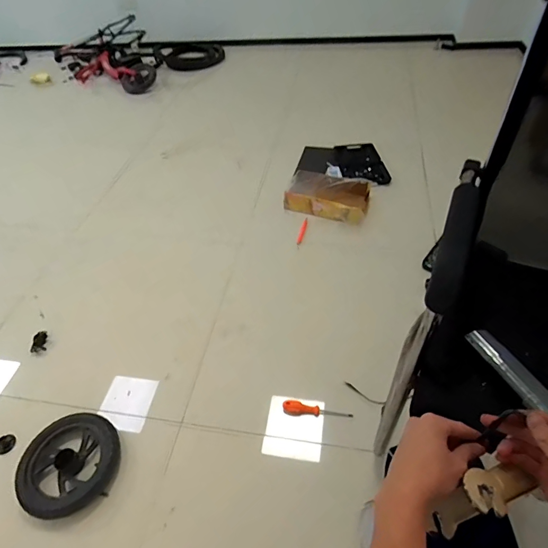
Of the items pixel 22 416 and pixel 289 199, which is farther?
pixel 289 199

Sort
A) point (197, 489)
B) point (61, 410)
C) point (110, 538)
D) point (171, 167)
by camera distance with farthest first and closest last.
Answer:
point (171, 167)
point (61, 410)
point (197, 489)
point (110, 538)

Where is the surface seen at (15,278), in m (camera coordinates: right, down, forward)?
(-1.087, 0.019, 1.619)

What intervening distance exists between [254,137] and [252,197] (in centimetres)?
53.0

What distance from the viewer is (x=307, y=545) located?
3.522ft

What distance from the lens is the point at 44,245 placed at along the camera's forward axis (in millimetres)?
1782

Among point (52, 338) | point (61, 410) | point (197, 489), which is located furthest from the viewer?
point (52, 338)

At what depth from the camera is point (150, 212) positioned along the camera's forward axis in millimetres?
1836

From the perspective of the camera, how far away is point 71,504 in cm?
98.5

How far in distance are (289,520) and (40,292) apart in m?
1.239

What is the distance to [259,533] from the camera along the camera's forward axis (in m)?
1.071

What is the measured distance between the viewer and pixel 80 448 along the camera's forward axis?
1068 mm

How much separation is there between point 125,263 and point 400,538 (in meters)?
1.463

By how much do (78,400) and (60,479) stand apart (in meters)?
0.245

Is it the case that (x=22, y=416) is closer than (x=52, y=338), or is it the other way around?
(x=22, y=416)

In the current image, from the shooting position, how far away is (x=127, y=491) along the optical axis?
3.366 feet

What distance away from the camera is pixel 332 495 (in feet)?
3.630

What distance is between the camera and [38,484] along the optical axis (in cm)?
100.6

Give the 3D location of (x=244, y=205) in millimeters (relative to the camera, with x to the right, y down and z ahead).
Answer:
(-130, -302, 1711)

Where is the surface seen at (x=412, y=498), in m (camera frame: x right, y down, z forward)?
(0.141, 0.229, 0.393)

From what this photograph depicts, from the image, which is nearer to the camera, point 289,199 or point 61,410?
point 61,410

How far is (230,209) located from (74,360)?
0.857 meters

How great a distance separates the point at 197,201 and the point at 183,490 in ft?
3.930
